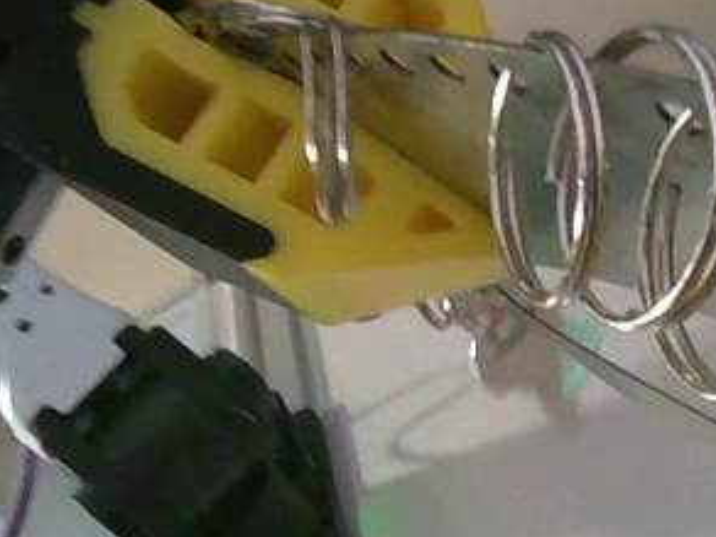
(1) Estimate the distance between the camera and the point at <403, 503>. [centimetres] A rough figure will do. Answer in a sentence.
Solution: Looking through the camera, the point at <403, 503> is about 49 centimeters away.
(2) From this vantage point, how far off is the point at <535, 342>? [centimetres] A rough figure will do. Answer in a sentence.
Solution: Along the camera's viewing axis, the point at <535, 342> is 52 centimeters out.
(3) Range to the point at <405, 344>? [centimetres] A rough figure will do. Answer in a sentence.
Solution: The image puts the point at <405, 344> at a depth of 58 centimeters.
(4) Determine whether the point at <386, 273> or the point at <665, 533> is closer to the camera. Answer in a sentence.
Solution: When the point at <386, 273> and the point at <665, 533> are compared by distance to the camera, the closer is the point at <386, 273>.
(5) Could you estimate how far the point at <467, 55> is from the camera? [centimetres] A rough figure will do. Answer in a sentence.
Solution: The distance between the lens and the point at <467, 55> is 12 centimeters.
(6) How far does the point at <33, 212> lie from the point of view of this shot? [centimetres] A rough figure will do. Answer in a sentence.
Solution: The point at <33, 212> is at a depth of 18 centimeters.
(7) Tell me how far it is between the point at <535, 342> and the point at <665, 533>. [centimetres] A rough figure will do. Answer in a sentence.
Solution: The Euclidean distance from the point at <535, 342> to the point at <665, 533> measures 15 centimeters.
(8) Taking depth into account, what's the distance between the point at <405, 344> and the point at <33, 212>? [centimetres] A rough figure will do. Answer in a sentence.
Solution: The Euclidean distance from the point at <405, 344> to the point at <33, 212> measures 42 centimeters.
